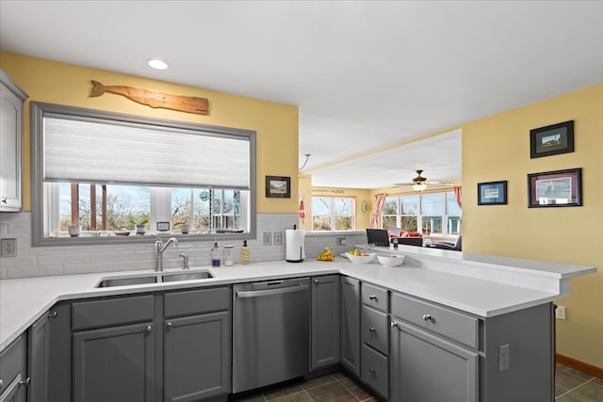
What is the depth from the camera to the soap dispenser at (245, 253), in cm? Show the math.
Opposite edges: (245, 239), (245, 264)
Real span across the line of sight: about 22.5 cm
Apparent span = 264 - 239 = 25 px
Focal length: about 320 px
Depth = focal length * real span / apparent span = 320 * 22.5 / 25 = 288.0 cm
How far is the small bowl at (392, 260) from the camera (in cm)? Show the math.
Opposite edges: (377, 259), (404, 259)
Real span across the line of sight: about 23.4 cm
Apparent span = 404 - 377 = 27 px
Depth = focal length * real span / apparent span = 320 * 23.4 / 27 = 277.3 cm
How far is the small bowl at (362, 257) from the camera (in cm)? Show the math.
Opposite edges: (345, 256), (375, 257)
Real span across the line of sight: about 27.4 cm
Apparent span = sqrt((375 - 345)^2 + (257 - 256)^2) = 30 px
Depth = focal length * real span / apparent span = 320 * 27.4 / 30 = 292.3 cm
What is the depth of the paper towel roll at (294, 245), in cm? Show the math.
Opposite edges: (294, 228), (294, 262)
Real span across the line of sight: about 31.3 cm
Apparent span = 262 - 228 = 34 px
Depth = focal length * real span / apparent span = 320 * 31.3 / 34 = 294.6 cm
